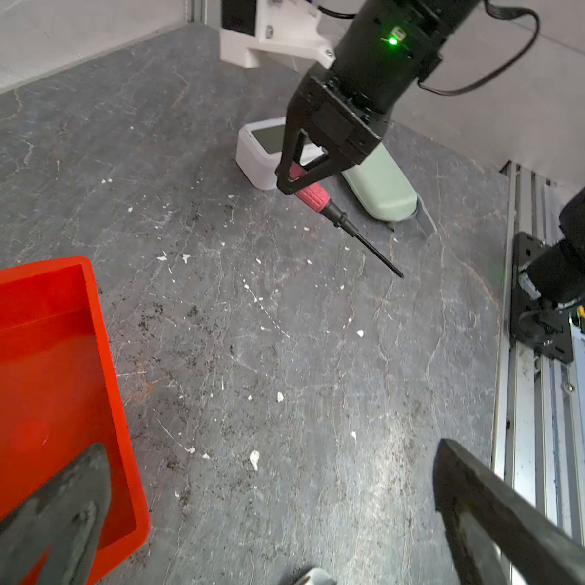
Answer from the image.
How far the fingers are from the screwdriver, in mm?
236 mm away.
